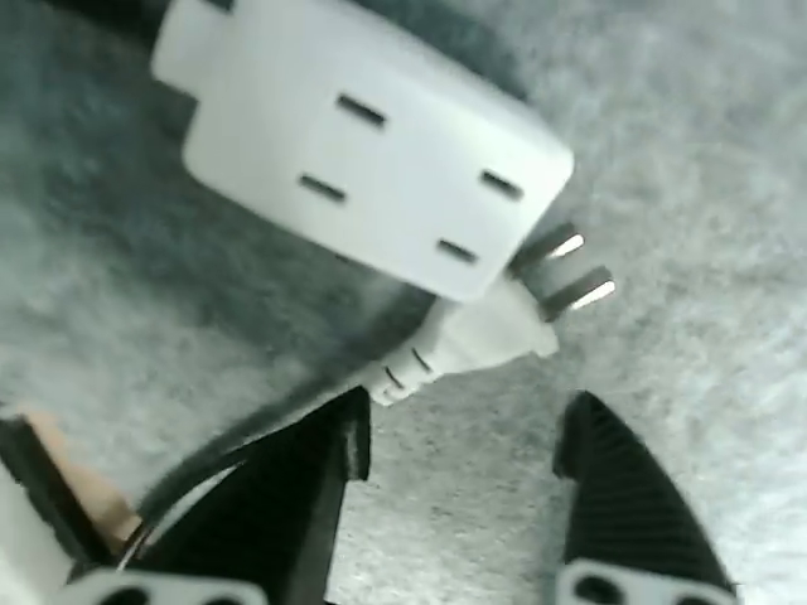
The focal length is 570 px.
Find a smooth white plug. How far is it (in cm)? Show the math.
Pixel: (337, 126)
Edges: (163, 27), (527, 234)
Apparent size = √((527 − 163)² + (234 − 27)²) = 419 px
Actual size ≈ 5.7 cm
Depth = focal length × actual size / apparent size = 570 × 5.7 / 419 = 7.8 cm
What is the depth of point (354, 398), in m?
0.117
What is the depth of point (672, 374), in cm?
13.4
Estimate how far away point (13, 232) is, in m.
0.098
